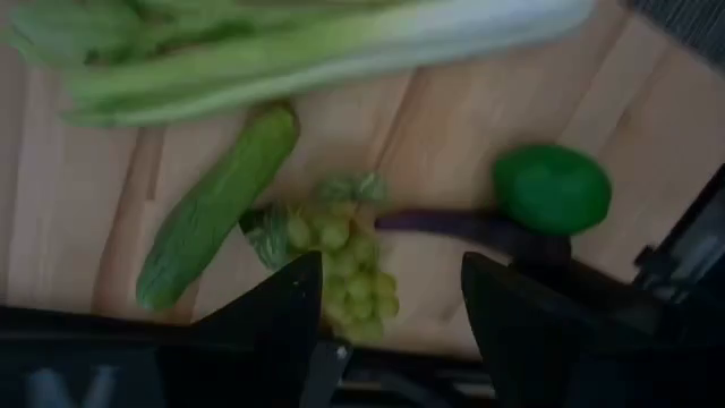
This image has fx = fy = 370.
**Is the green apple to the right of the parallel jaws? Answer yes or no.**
yes

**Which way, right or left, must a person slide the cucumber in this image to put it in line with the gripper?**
right

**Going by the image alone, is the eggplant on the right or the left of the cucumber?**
right

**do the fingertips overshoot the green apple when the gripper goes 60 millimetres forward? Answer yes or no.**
no

